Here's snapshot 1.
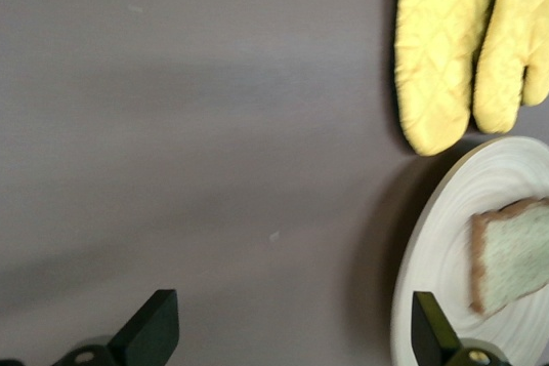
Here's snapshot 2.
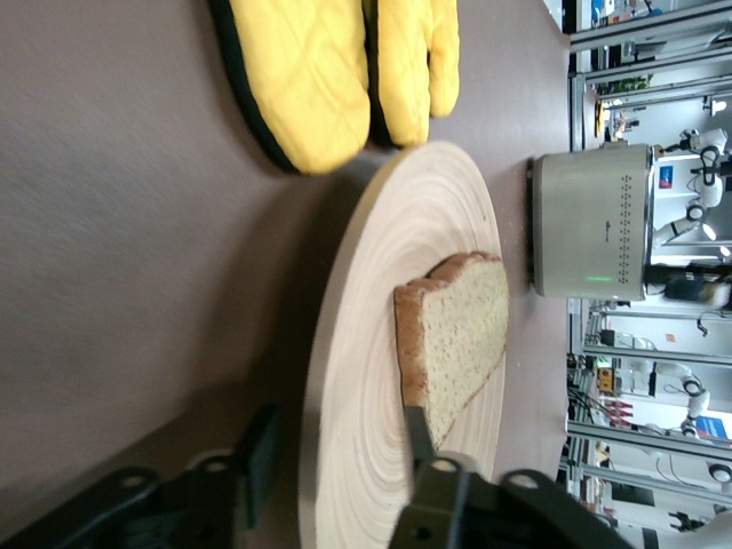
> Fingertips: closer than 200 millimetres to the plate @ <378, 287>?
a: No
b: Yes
b
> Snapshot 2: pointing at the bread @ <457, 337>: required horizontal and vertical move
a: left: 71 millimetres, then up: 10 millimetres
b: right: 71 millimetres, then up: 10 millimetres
b
